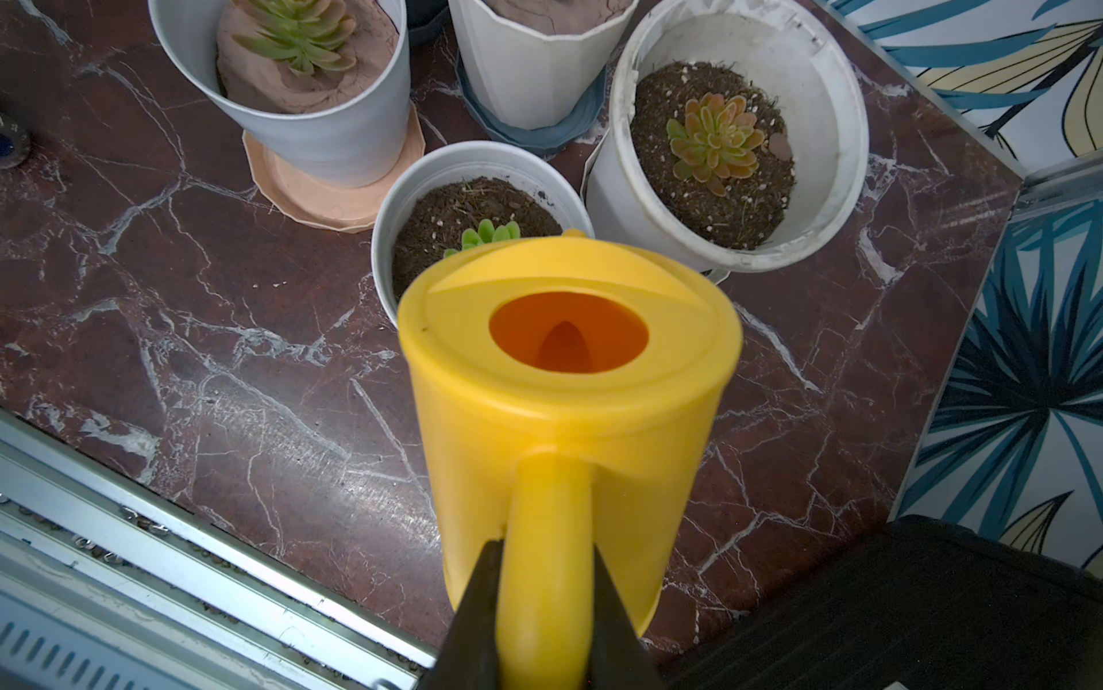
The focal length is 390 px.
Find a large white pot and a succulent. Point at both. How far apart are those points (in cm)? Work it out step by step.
Large white pot: pixel (461, 161), depth ≈ 23.9 cm
Succulent: pixel (714, 142), depth ≈ 25.4 cm
Gap in the image plane ≈ 16.4 cm
Depth gap = 25.4 - 23.9 = 1.5 cm
Total distance = √(gap in the image plane² + depth gap²) = √(16.4² + 1.5²) = 16.5 cm
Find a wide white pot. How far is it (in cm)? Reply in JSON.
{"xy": [760, 37], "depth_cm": 25.8}
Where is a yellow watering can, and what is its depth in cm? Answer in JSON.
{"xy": [519, 389], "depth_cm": 7.7}
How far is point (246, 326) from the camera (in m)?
0.312
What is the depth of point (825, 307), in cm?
39.9
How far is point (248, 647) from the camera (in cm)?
29.7
